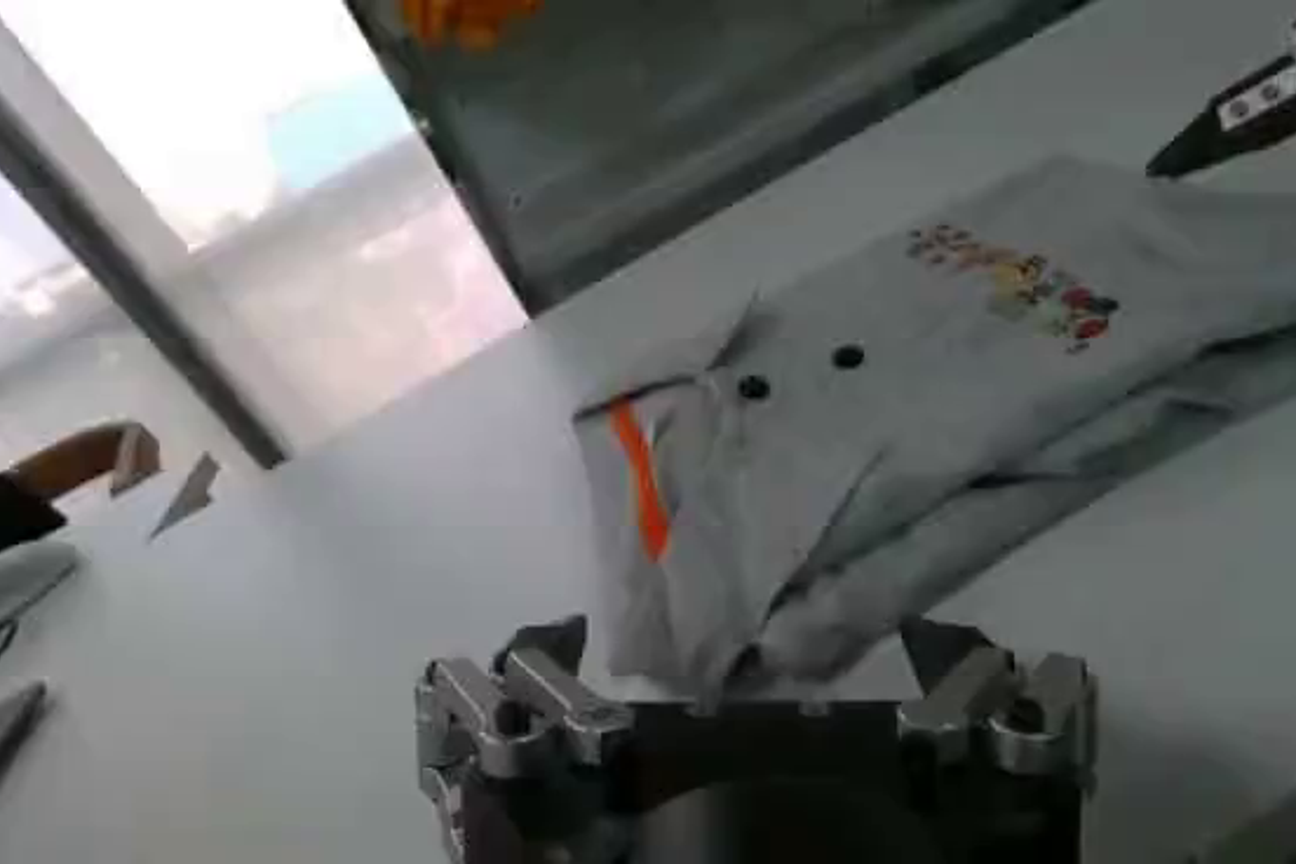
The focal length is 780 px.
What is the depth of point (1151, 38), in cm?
55.4
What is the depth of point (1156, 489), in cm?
23.1
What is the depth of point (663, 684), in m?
0.250
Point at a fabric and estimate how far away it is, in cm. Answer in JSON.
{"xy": [895, 414], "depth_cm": 27.7}
